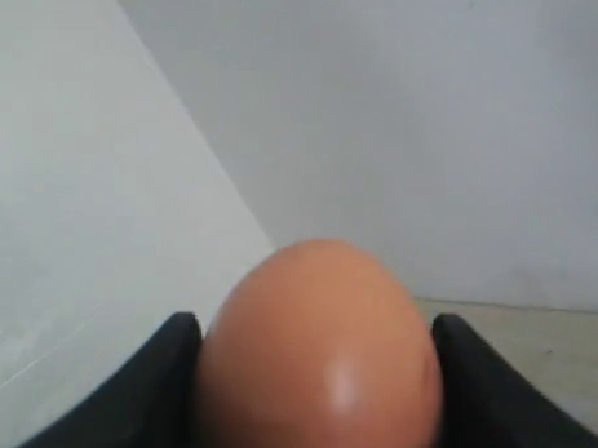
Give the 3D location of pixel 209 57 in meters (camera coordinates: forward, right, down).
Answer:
(0.734, -0.103, -0.194)

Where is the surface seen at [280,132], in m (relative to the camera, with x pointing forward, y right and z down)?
(0.722, -0.021, -0.105)

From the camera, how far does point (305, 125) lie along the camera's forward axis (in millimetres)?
680

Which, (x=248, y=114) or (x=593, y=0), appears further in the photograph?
(x=248, y=114)

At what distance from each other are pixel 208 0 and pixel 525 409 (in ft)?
2.133

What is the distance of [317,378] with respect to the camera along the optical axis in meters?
0.085

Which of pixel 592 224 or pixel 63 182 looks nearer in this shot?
pixel 592 224

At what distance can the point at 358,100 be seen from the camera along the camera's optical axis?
590 mm

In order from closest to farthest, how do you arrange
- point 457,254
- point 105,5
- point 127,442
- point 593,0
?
1. point 127,442
2. point 593,0
3. point 457,254
4. point 105,5

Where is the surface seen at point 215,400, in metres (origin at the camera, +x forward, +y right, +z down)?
(0.091, -0.012, 0.025)

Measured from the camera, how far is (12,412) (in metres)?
0.673

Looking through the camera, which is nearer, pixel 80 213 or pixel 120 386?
pixel 120 386

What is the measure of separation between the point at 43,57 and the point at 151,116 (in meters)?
0.139

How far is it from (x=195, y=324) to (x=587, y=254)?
0.460 metres

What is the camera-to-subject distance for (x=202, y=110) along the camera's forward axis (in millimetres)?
828

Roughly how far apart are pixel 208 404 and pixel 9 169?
0.643m

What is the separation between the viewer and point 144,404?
8.7 cm

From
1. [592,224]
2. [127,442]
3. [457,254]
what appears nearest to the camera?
[127,442]

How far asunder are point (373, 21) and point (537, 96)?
149 millimetres

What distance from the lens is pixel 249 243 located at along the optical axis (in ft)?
2.921

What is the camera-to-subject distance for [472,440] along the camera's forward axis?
9.4 centimetres

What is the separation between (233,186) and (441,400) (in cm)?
77.9

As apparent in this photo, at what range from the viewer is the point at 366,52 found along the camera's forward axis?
54.4cm
